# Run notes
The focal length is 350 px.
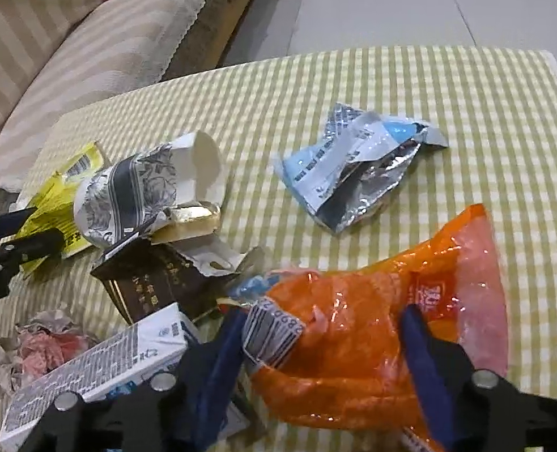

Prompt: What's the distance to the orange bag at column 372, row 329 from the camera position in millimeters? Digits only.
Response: 111

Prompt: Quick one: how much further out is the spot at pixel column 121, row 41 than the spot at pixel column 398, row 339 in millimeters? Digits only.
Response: 496

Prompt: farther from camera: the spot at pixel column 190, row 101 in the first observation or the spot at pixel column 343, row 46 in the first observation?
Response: spot at pixel column 343, row 46 in the first observation

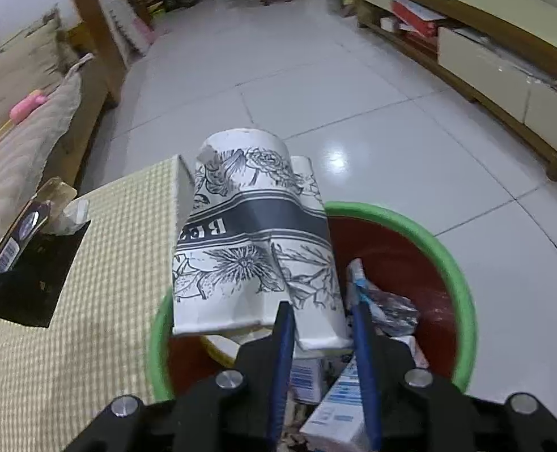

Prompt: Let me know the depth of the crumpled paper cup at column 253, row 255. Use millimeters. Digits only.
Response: 125

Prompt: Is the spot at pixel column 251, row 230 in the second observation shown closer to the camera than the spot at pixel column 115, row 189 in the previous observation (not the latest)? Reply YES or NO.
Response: YES

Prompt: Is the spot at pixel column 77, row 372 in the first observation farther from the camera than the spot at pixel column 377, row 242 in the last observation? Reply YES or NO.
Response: NO

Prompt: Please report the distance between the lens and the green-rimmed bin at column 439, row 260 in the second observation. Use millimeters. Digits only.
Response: 232

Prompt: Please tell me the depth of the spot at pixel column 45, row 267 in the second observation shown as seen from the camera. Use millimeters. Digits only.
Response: 158

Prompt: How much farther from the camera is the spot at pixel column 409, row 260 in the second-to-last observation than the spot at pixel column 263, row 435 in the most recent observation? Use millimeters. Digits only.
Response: 64

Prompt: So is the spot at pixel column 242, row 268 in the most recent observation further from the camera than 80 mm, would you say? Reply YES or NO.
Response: YES

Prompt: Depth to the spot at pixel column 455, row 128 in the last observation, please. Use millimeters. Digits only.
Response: 1028

